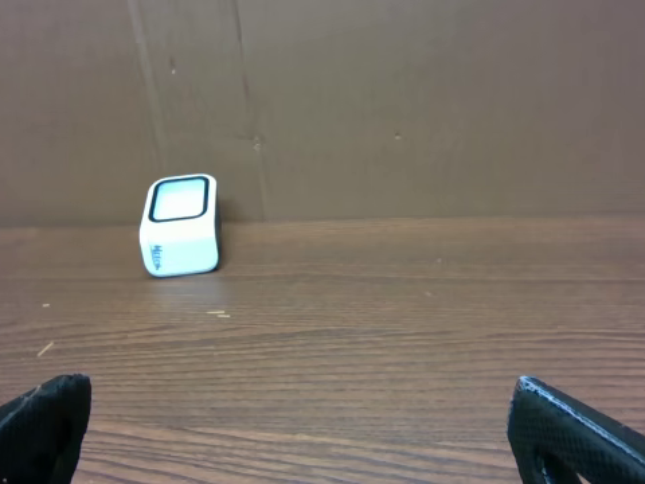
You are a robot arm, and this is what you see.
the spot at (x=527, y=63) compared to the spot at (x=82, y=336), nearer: the spot at (x=82, y=336)
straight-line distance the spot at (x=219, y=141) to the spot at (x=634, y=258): 52.8 cm
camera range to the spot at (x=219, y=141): 61.6 cm
